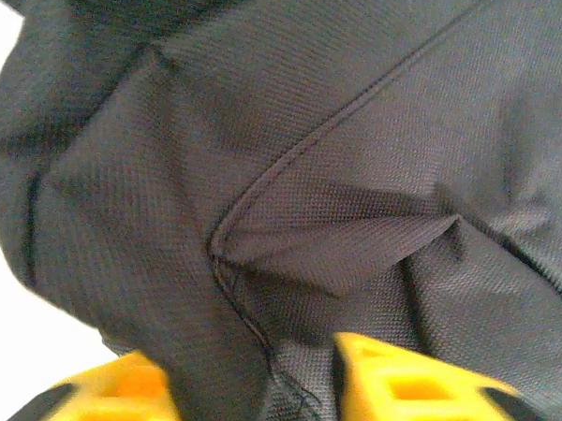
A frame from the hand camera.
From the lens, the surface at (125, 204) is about three inches away.
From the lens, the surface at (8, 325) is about seven inches away.
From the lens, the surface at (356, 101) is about four inches away.
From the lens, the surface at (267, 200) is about four inches away.
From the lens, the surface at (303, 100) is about four inches away.
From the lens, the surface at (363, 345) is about three inches away.
